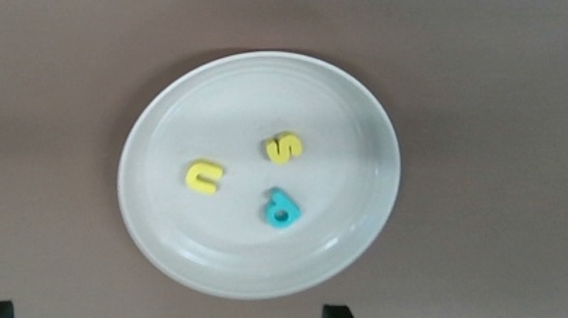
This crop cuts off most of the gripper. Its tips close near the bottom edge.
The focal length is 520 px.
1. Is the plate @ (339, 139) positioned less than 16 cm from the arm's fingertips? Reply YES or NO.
NO
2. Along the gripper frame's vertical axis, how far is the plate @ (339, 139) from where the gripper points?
2.5 cm up
